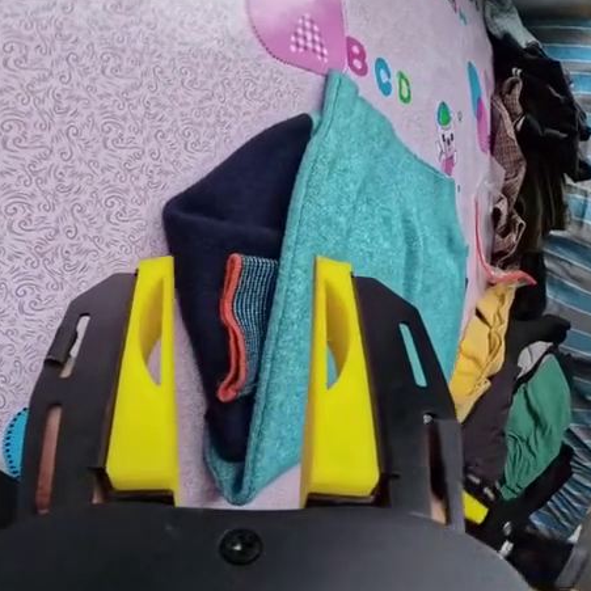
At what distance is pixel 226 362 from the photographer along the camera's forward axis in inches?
9.41

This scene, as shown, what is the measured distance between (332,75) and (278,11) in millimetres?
78

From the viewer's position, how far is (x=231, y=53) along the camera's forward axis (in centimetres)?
23.1

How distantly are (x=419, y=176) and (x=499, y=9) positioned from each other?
102.8 centimetres

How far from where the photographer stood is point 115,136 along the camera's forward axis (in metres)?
0.180

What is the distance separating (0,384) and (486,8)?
1467 millimetres

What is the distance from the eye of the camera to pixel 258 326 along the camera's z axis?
0.847 ft

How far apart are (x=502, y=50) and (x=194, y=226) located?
4.217 ft

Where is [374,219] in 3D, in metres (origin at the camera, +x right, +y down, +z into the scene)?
(0.085, -0.079, 0.385)

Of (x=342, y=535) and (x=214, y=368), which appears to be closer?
(x=342, y=535)

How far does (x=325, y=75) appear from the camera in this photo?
12.43 inches

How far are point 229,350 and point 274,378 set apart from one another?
1.52 inches

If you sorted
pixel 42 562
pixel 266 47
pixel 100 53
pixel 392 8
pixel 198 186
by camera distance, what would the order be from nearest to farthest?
1. pixel 42 562
2. pixel 100 53
3. pixel 198 186
4. pixel 266 47
5. pixel 392 8

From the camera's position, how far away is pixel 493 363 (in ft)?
2.782

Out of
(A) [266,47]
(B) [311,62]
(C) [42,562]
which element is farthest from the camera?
(B) [311,62]

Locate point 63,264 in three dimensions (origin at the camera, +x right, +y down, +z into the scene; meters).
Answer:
(-0.124, -0.016, 0.171)

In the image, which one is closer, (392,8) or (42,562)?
(42,562)

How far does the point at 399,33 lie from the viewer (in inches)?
17.08

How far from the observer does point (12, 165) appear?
14.0cm

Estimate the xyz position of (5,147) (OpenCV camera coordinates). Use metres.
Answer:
(-0.141, -0.073, 0.135)

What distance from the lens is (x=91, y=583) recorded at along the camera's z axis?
0.039 metres

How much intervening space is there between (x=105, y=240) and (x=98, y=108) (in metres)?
0.077

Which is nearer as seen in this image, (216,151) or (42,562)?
(42,562)
